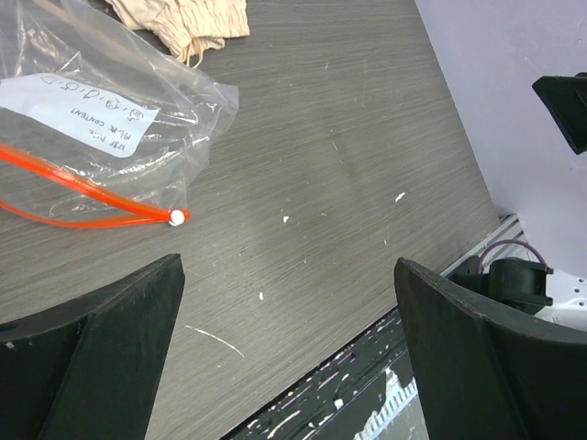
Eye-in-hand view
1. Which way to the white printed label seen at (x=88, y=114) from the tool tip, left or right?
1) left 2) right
1
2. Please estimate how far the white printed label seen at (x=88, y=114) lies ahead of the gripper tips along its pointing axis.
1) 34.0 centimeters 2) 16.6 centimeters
2
